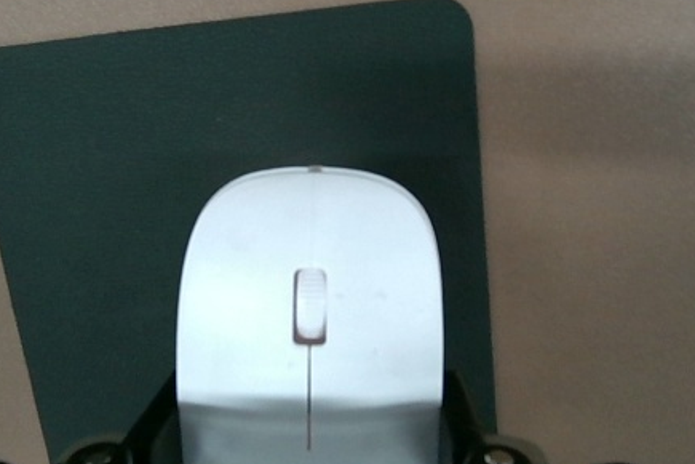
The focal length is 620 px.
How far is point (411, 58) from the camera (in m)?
0.19
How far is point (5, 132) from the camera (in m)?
0.20
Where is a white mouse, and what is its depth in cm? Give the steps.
Pixel: (310, 360)
Opposite edges: (176, 366), (441, 366)
Span in pixels = 441 - 176 = 265 px
Physical span ≈ 5.9 cm
Depth = focal length × physical span / span in pixels = 620 × 5.9 / 265 = 13.8 cm
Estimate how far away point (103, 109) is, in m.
0.20
